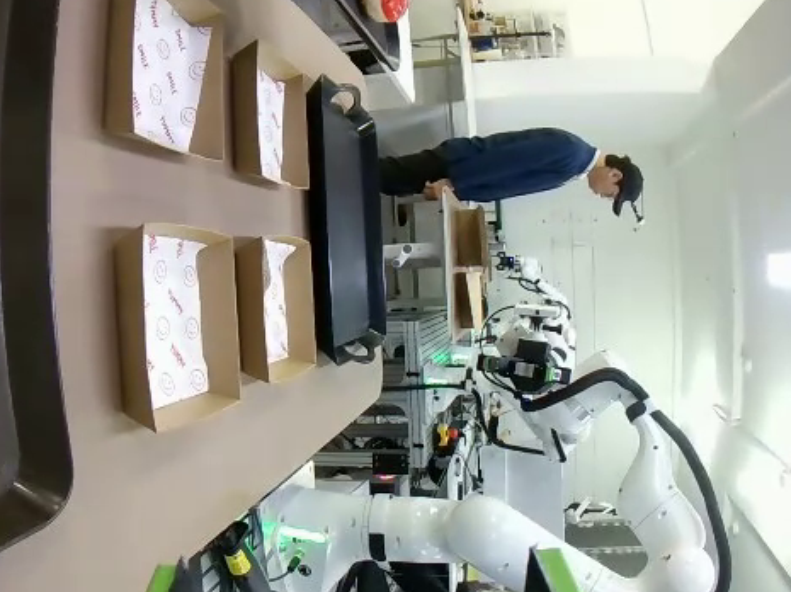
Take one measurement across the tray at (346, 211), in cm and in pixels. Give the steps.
Actual span ≈ 40.5 cm
Opposite edges: (338, 86), (352, 360)
Span in the image = √((352 − 338)² + (360 − 86)²) = 274 px
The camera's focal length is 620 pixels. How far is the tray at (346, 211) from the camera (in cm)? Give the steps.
Depth = focal length × actual span / span in the image = 620 × 40.5 / 274 = 91.6 cm
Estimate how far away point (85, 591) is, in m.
0.364
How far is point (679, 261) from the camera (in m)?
4.148
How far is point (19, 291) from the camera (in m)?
0.304
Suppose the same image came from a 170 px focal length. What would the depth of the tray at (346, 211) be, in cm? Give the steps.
Depth = focal length × actual span / span in the image = 170 × 40.5 / 274 = 25.1 cm
